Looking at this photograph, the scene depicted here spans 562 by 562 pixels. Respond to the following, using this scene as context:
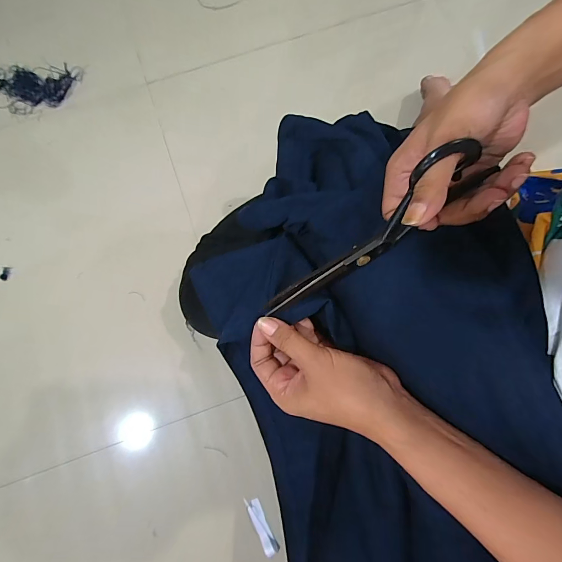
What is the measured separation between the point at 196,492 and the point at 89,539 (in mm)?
151

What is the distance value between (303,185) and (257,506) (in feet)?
1.452

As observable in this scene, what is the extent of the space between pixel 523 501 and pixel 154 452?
17.42 inches

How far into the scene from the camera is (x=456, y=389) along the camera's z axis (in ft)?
0.995

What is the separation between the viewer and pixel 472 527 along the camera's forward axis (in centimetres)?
26.6

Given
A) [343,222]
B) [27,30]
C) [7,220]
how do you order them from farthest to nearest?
[27,30] > [7,220] > [343,222]

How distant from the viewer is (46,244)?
55.3 centimetres

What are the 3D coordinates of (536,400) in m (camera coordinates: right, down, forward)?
(0.215, 0.100, 0.293)

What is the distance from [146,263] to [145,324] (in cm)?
10.0

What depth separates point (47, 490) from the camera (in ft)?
1.576

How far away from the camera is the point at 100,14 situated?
75.7 cm

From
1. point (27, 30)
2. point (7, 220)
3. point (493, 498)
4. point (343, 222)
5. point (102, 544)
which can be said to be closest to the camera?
point (493, 498)

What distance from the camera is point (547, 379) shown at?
0.953 feet

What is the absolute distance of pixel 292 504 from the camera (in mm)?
381

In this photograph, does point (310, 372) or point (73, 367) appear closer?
point (310, 372)

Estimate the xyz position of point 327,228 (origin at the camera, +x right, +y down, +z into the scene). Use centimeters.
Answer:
(4.8, -5.6, 35.6)

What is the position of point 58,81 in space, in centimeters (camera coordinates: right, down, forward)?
(-41.2, -36.9, 60.9)

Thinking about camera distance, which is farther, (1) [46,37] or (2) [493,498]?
(1) [46,37]

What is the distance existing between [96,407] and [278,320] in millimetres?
372

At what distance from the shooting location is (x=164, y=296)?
0.549m

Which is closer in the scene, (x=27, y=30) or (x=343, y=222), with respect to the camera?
(x=343, y=222)

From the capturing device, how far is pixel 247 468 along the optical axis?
499 mm

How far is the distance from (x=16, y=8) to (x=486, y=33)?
37.16 inches
